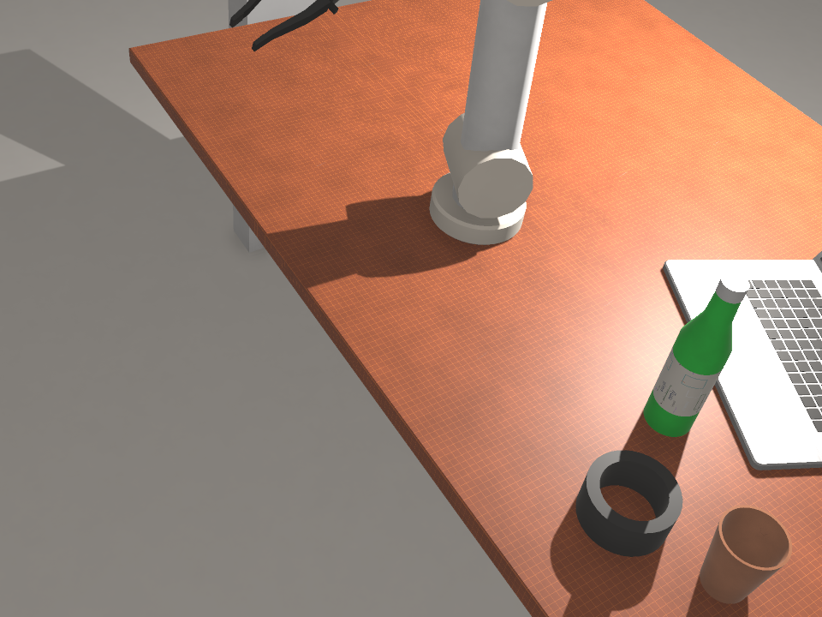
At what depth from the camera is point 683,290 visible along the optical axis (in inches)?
51.41

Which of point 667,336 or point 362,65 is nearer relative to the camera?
point 667,336

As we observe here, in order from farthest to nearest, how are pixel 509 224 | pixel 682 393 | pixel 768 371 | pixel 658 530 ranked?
pixel 509 224, pixel 768 371, pixel 682 393, pixel 658 530

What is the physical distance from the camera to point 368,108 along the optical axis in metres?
1.54

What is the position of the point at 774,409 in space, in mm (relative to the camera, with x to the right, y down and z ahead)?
(450, 124, 1173)

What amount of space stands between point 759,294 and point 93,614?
4.350ft

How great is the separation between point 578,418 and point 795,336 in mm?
350

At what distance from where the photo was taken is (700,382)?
106.6cm

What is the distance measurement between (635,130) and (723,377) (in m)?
0.55

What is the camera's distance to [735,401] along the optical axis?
1174mm

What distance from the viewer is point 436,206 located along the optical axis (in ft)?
4.40

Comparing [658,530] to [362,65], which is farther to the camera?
[362,65]

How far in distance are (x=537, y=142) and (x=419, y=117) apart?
0.643 feet

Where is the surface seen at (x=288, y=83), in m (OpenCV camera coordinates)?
(-0.202, -0.372, 1.568)

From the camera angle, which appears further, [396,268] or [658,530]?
[396,268]

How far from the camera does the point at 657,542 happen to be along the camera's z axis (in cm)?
100.6

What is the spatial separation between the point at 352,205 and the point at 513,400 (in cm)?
40.0

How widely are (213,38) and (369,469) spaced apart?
971 millimetres

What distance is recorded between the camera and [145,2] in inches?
132.26

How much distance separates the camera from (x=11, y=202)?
2.56 metres

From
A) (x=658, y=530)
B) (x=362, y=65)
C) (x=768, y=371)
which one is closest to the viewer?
(x=658, y=530)

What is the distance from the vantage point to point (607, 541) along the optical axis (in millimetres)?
1008

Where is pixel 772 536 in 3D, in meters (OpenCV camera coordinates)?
(0.370, 0.232, 0.968)
